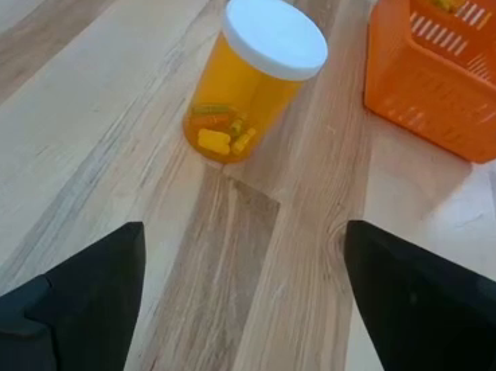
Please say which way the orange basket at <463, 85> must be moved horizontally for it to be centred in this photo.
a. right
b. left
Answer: b. left
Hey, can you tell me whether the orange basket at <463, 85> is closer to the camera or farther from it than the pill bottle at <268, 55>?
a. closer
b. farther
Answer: b. farther
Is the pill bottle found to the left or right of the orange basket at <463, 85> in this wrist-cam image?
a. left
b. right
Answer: a. left
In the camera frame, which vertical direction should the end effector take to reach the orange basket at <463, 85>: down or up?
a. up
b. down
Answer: a. up
